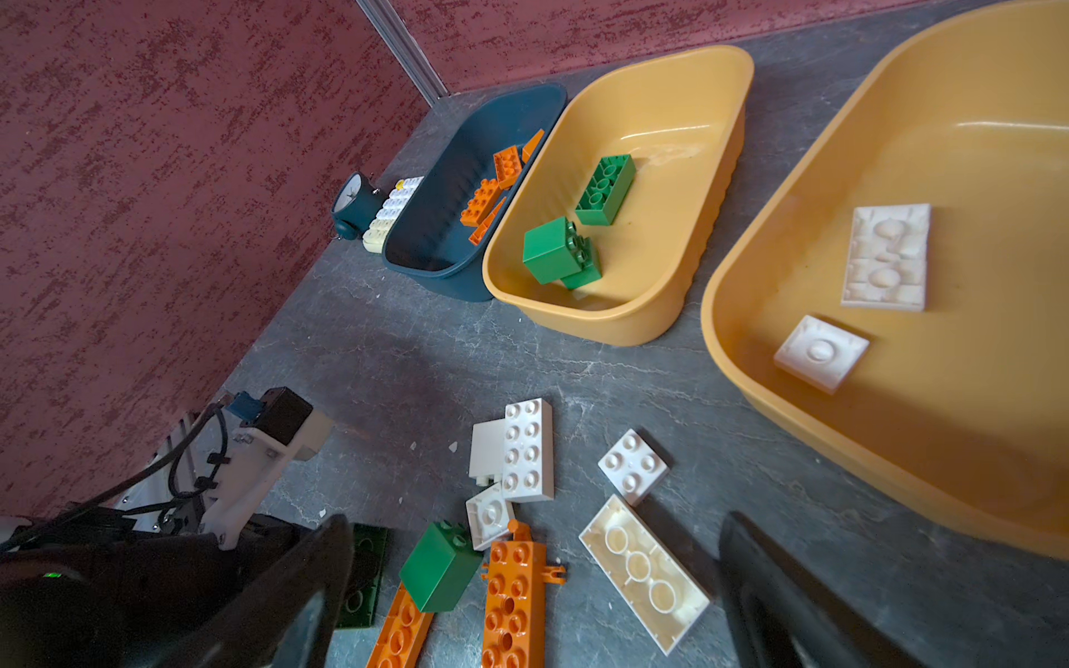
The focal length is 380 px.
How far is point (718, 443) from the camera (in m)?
0.23
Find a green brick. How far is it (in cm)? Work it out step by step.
Position in the image: (443, 562)
Edge pixels: (412, 551), (467, 584)
Span in the image = √((467 − 412)² + (584 − 551)²) = 64 px
True span ≈ 4.3 cm
Distance from the camera = focal length × true span / span in the image = 380 × 4.3 / 64 = 25.5 cm
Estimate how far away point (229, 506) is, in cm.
23.1
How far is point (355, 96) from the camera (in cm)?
70.4
